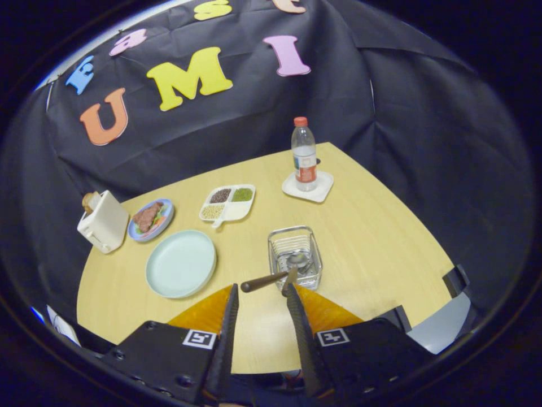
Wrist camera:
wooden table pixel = (380, 237)
